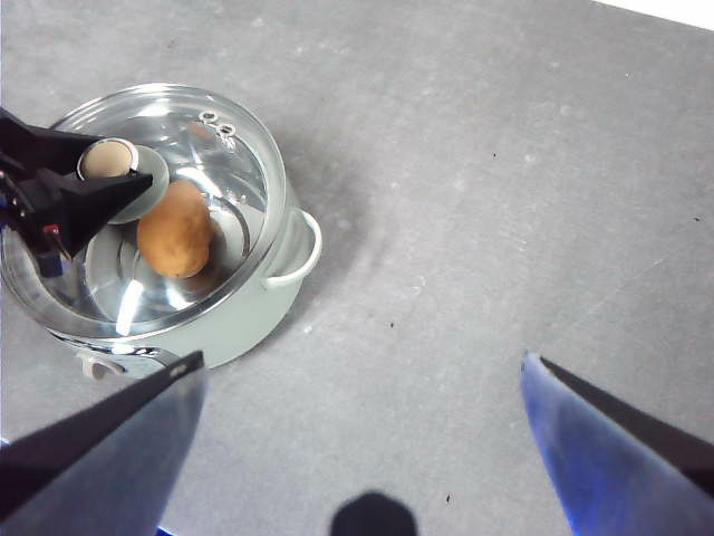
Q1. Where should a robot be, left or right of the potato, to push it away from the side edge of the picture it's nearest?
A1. left

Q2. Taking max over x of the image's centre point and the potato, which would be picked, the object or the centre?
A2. the centre

